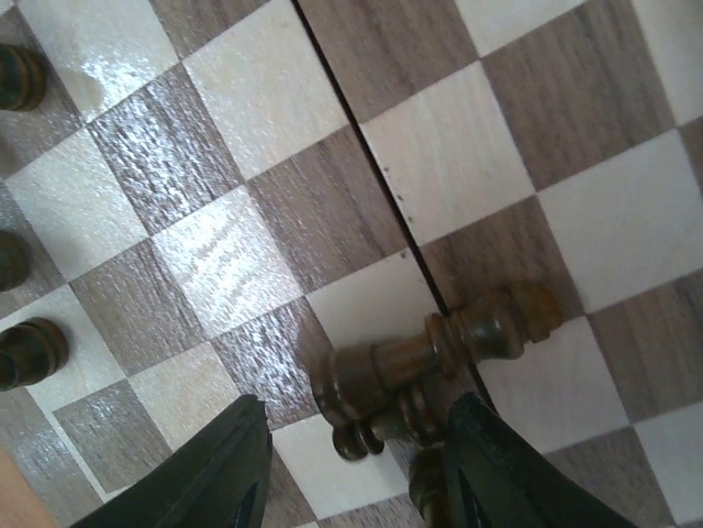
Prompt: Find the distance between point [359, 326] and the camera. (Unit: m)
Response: 0.106 m

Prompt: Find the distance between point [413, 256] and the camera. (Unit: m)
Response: 0.100 m

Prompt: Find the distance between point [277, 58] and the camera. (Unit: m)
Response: 0.094 m

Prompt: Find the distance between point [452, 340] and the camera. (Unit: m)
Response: 0.093 m

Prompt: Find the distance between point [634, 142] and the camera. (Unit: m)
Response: 0.088 m

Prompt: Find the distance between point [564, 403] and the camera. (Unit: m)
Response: 0.103 m

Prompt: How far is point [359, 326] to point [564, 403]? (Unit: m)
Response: 0.053 m

